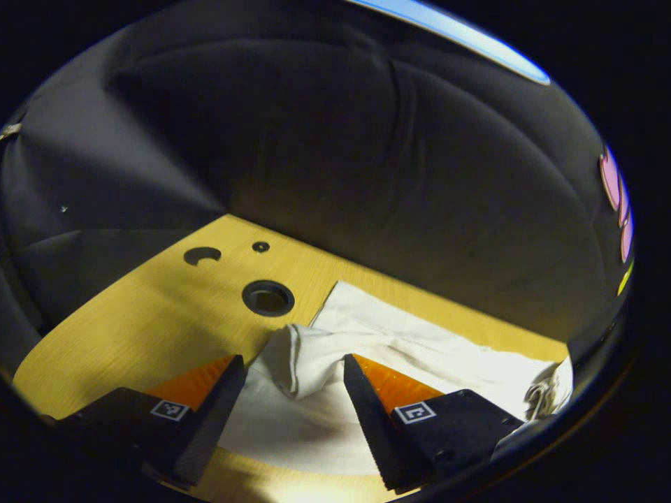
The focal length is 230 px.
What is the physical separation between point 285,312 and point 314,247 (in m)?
0.129

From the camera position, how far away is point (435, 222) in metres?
0.219

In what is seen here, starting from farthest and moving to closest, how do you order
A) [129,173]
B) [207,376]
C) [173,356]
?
[129,173]
[173,356]
[207,376]

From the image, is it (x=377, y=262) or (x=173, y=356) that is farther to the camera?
(x=377, y=262)

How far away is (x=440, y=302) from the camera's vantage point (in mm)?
302

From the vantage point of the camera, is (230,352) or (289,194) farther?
(289,194)

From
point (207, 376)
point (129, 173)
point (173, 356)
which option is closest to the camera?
point (207, 376)

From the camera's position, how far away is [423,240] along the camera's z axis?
24.1 cm

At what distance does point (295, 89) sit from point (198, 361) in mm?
276

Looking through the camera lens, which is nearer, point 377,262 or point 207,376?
point 207,376

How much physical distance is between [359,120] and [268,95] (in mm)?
87

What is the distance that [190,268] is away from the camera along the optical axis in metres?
0.213

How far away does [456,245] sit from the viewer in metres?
0.233

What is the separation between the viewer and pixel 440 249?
9.53 inches

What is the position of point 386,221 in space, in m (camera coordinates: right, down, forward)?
(0.056, -0.036, 0.236)

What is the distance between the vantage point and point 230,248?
0.264 metres

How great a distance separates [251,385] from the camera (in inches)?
5.17

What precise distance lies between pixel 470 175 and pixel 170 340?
318 millimetres

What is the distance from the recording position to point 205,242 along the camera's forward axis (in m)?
0.256

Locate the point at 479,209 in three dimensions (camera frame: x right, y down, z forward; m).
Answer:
(0.151, -0.049, 0.192)

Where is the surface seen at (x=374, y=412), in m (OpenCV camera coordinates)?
(0.022, 0.080, 0.074)

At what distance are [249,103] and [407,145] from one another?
0.152 m

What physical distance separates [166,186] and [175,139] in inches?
3.14
